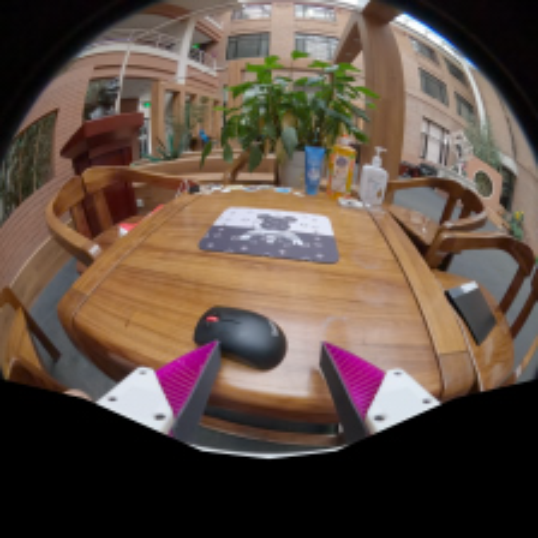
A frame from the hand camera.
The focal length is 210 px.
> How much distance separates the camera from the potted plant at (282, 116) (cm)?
86.6 centimeters.
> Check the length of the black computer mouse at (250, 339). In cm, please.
8.9 centimeters.
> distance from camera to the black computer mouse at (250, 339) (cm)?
18.8 centimeters.
